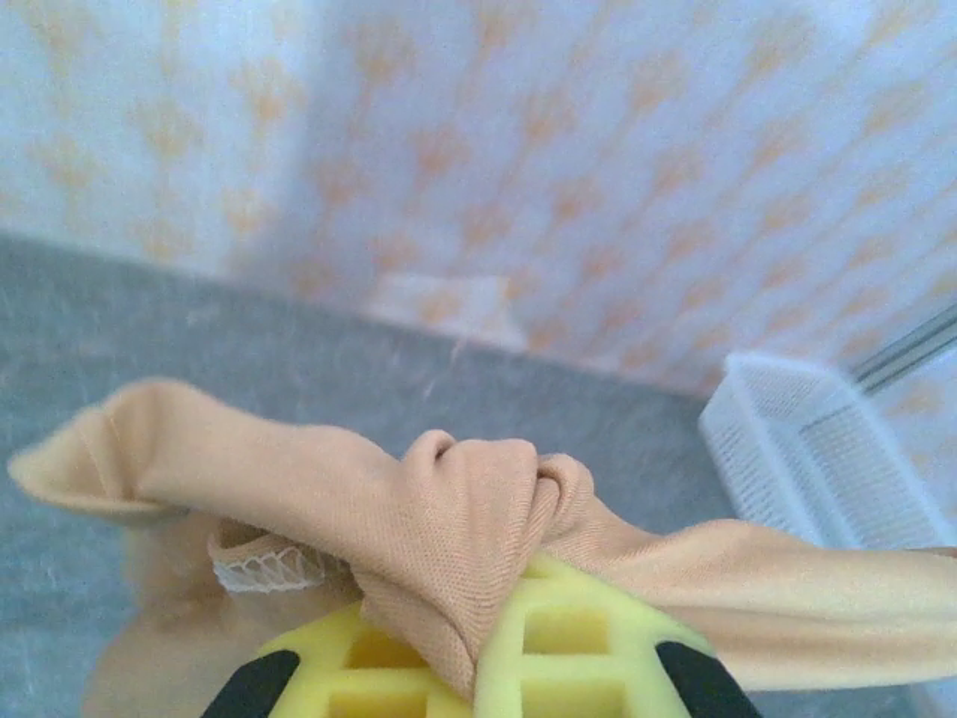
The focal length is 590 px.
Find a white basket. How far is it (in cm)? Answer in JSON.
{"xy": [812, 467], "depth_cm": 83.6}
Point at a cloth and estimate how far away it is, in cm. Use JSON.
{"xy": [426, 516], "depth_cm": 7.4}
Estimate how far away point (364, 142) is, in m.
0.498
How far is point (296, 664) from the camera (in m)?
0.065
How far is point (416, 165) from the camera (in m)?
0.520
